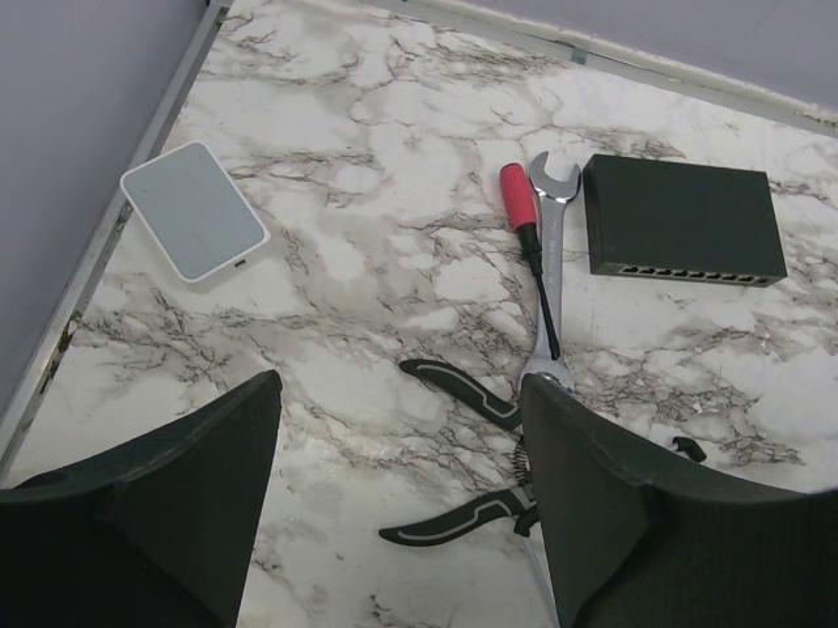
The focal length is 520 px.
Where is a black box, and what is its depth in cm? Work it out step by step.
Pixel: (664, 219)
Opposite edges: (587, 213), (777, 227)
Span in pixels = sqrt((777 - 587)**2 + (227 - 213)**2) = 191 px
Actual span ~ 16.1 cm
Distance = focal length * actual span / span in pixels = 520 * 16.1 / 191 = 43.8 cm
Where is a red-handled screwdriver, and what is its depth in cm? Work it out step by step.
Pixel: (516, 189)
Opposite edges: (510, 163), (558, 357)
Span in pixels = sqrt((558 - 510)**2 + (357 - 163)**2) = 200 px
Actual span ~ 16.5 cm
Distance = focal length * actual span / span in pixels = 520 * 16.5 / 200 = 42.9 cm
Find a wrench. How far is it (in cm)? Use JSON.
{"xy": [554, 192], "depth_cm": 43.0}
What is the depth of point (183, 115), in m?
0.417
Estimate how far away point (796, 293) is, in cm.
43.6
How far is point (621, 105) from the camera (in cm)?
47.7
